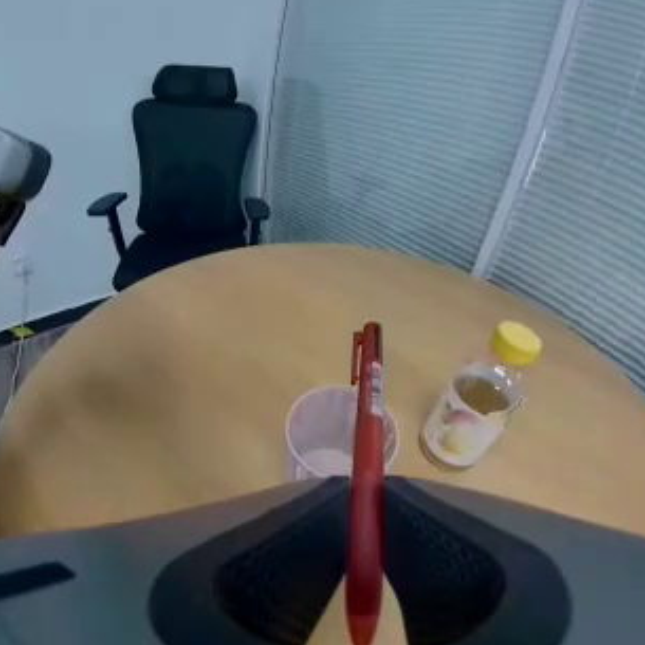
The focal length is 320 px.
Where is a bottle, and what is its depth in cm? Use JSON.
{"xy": [470, 417], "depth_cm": 27.2}
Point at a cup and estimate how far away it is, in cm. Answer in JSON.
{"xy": [320, 430], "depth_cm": 28.6}
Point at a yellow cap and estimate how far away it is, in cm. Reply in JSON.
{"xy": [517, 343], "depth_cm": 24.3}
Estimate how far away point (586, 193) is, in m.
0.575
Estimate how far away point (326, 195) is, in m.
1.133
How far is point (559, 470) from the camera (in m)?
0.346
